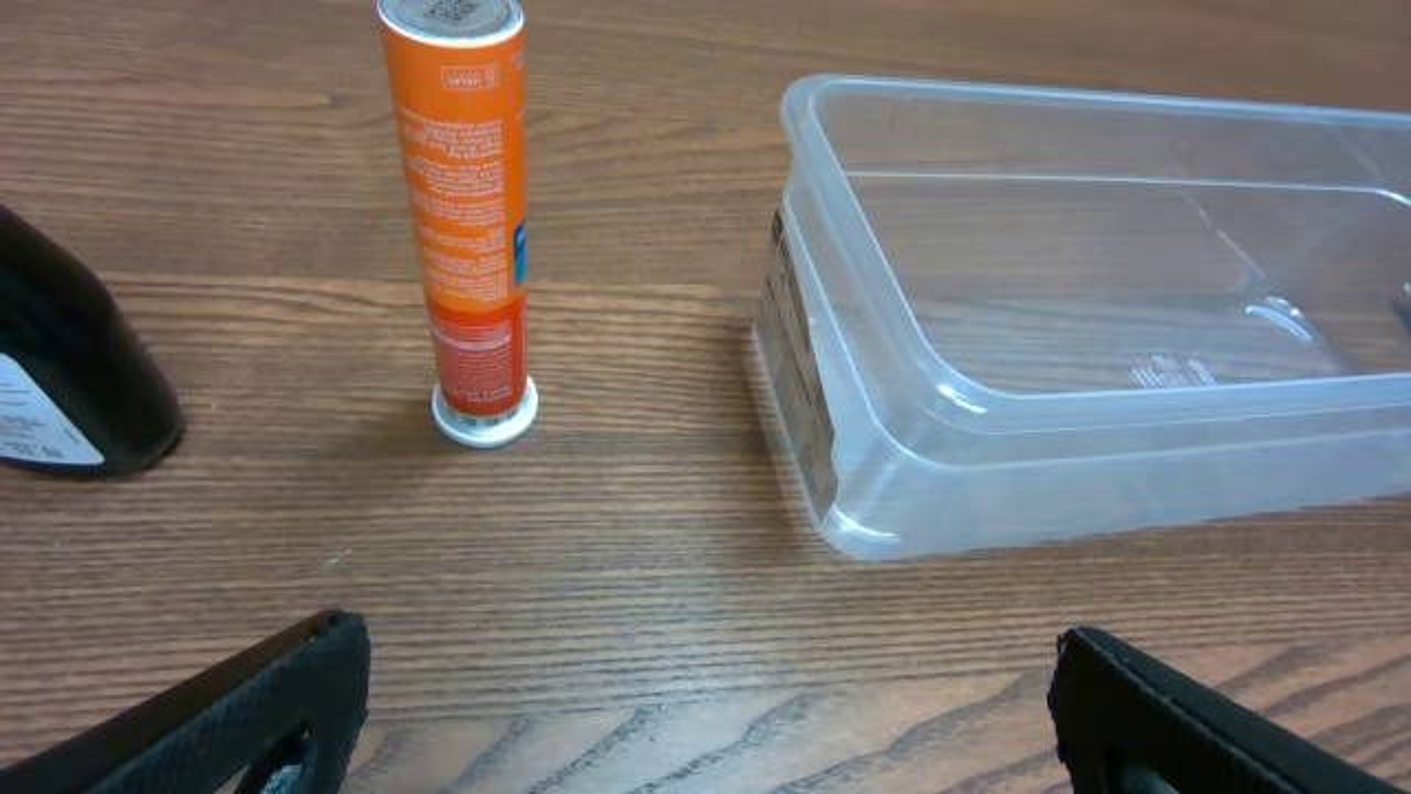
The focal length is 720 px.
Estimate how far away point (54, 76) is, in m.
0.304
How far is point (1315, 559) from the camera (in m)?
0.271
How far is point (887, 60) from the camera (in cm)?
45.3
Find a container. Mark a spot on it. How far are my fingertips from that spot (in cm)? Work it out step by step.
Where the fingertips would meet: at (701, 652), depth ≈ 9.5 cm
Container: at (1085, 318), depth ≈ 33.0 cm
Ahead = object depth - fingertip depth = 33.0 - 9.5 = 23.5 cm
Right of the fingertips ≈ 17.6 cm
Down from the fingertips ≈ -7.1 cm
Distance = sqrt(ahead^2 + right^2 + down^2) = sqrt(23.5^2 + 17.6^2 + (-7.1)^2) = 30.2 cm
